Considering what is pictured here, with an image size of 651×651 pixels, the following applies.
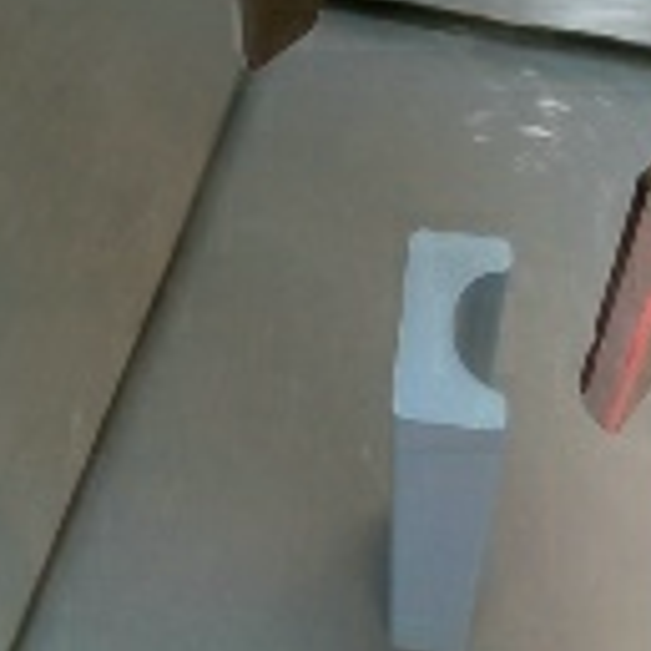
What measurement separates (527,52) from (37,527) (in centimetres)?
25.5

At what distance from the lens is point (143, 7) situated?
0.319 metres

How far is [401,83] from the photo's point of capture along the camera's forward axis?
0.355 m

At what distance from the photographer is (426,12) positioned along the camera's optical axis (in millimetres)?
370

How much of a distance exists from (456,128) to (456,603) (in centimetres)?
17.7

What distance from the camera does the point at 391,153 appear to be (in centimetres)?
33.5

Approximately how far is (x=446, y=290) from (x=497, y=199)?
0.513ft

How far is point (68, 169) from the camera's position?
0.927 feet

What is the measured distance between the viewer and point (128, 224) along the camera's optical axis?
29.6cm

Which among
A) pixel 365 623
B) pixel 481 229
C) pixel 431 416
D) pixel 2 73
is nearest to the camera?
pixel 431 416

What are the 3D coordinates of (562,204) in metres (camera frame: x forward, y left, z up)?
(0.317, -0.097, 0.037)

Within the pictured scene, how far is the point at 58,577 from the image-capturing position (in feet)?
0.846

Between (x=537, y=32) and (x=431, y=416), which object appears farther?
(x=537, y=32)

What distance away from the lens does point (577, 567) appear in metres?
0.247

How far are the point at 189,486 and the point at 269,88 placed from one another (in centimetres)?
15.1

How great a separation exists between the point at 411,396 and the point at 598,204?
18.7 cm

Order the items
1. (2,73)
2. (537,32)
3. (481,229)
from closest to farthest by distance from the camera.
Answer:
1. (2,73)
2. (481,229)
3. (537,32)

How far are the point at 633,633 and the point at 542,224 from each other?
5.01 inches

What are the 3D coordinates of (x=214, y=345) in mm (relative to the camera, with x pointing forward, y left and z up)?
(295, 40, -6)

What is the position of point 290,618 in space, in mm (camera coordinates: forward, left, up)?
(246, 11, -68)

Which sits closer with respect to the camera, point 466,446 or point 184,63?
point 466,446

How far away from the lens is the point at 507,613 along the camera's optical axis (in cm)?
24.2

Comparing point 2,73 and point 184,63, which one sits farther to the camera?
point 184,63
